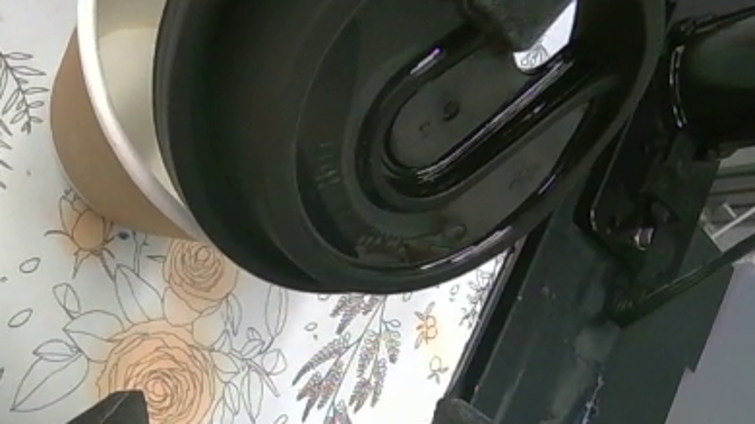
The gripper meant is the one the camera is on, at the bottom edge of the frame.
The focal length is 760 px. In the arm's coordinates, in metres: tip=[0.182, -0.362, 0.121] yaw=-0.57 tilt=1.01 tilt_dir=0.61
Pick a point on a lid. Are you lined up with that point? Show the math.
Lid: pixel (388, 84)
Spot straight below the gripper: (122, 387)
Error right in the picture ≈ -0.007 m (as if seen from straight overhead; perspective puts the point's pixel right of the landing spot)
Error up in the picture ≈ 0.052 m
Picture right, in the arm's axes = (cos(yaw), sin(yaw)) = (cos(-0.57), sin(-0.57)) = (0.842, -0.540)
Picture up, in the arm's axes = (-sin(yaw), cos(yaw)) = (0.540, 0.842)
Move = error right * picture right + error up * picture up = -0.007 * (0.842, -0.540) + 0.052 * (0.540, 0.842) = (0.022, 0.048) m
New position = tip + move = (0.182, -0.362) + (0.022, 0.048) = (0.204, -0.314) m
Distance to move = sqrt(0.022^2 + 0.048^2) = 0.053 m
Lined up (within 0.02 m)? 0.053 >= 0.02, so no
